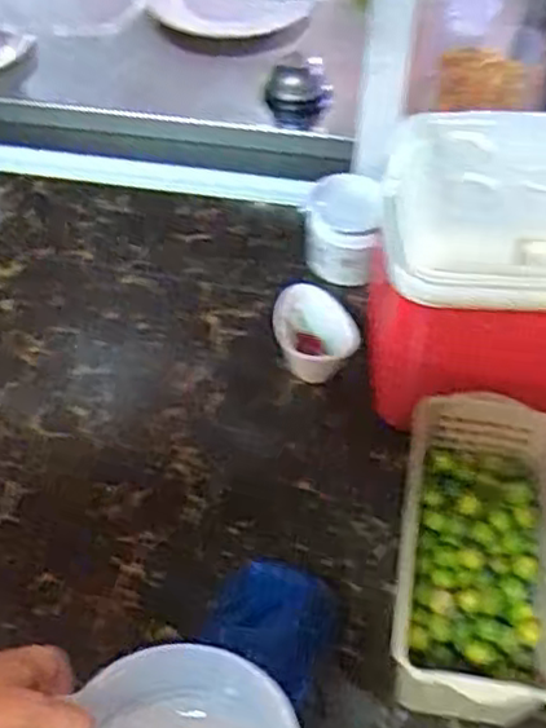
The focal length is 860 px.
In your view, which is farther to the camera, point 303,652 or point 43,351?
point 43,351

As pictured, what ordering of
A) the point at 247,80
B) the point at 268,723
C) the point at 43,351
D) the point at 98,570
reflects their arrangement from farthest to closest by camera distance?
the point at 247,80 → the point at 43,351 → the point at 98,570 → the point at 268,723

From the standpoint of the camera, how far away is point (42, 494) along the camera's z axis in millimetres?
874

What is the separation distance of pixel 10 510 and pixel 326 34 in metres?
0.770

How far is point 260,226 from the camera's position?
1085 mm

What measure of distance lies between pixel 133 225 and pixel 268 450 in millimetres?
376

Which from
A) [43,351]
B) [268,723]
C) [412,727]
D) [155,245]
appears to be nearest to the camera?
[268,723]

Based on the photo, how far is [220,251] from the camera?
3.534ft

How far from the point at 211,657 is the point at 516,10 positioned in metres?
1.030

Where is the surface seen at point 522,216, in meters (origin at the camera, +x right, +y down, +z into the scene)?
(0.215, -0.127, 0.725)

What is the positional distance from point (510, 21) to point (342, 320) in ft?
1.963

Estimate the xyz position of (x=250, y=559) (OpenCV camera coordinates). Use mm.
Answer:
(-21, 184, 820)

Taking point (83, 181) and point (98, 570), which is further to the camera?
point (83, 181)

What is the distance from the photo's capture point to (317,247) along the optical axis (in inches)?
39.88

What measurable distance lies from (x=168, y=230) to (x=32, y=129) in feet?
0.886

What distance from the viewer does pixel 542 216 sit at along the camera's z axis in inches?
28.64

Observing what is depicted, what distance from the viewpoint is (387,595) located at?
2.567 ft

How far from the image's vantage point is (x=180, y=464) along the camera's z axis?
35.20 inches

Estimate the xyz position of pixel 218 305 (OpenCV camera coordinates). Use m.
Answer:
(-0.065, -0.069, 1.017)

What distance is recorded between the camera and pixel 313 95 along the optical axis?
1.170 meters

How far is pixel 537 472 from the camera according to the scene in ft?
2.574

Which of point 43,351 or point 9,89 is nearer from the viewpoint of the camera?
point 43,351

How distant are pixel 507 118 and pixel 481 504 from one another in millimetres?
366
